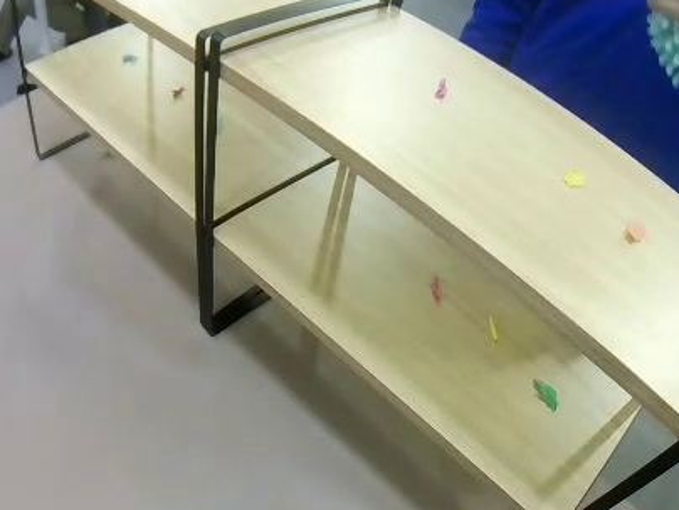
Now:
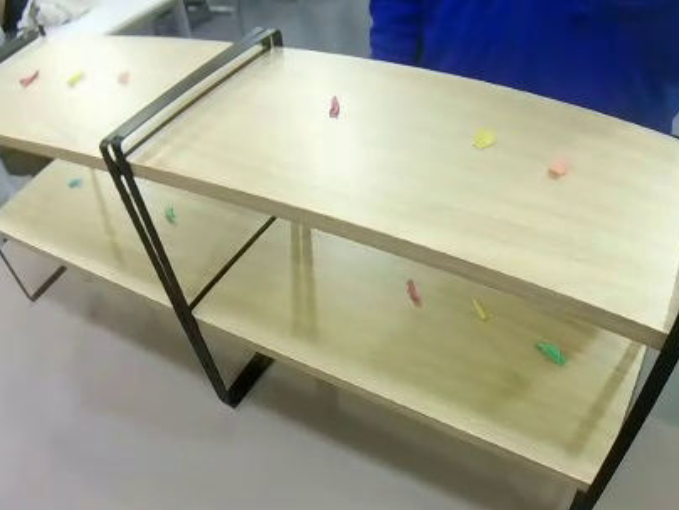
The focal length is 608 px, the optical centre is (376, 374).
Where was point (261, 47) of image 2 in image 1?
[378, 1]
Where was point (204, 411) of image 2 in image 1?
[181, 331]
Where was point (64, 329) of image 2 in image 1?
[64, 198]
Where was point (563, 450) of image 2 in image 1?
[533, 489]
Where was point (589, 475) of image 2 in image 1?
out of view
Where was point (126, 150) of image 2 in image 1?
[222, 50]
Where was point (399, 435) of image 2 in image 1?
[365, 417]
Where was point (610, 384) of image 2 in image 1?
[592, 442]
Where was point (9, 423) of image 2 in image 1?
out of view
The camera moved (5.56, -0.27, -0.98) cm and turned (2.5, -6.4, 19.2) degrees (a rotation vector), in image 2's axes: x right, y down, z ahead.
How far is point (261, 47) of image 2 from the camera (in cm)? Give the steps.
Match in image 1: (378, 1)
Lens distortion: too large to triangulate
Depth ~ 48.5 cm
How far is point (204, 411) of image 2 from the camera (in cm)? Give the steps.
Match in image 1: (181, 331)
Lens distortion: too large to triangulate
Depth ~ 69.1 cm
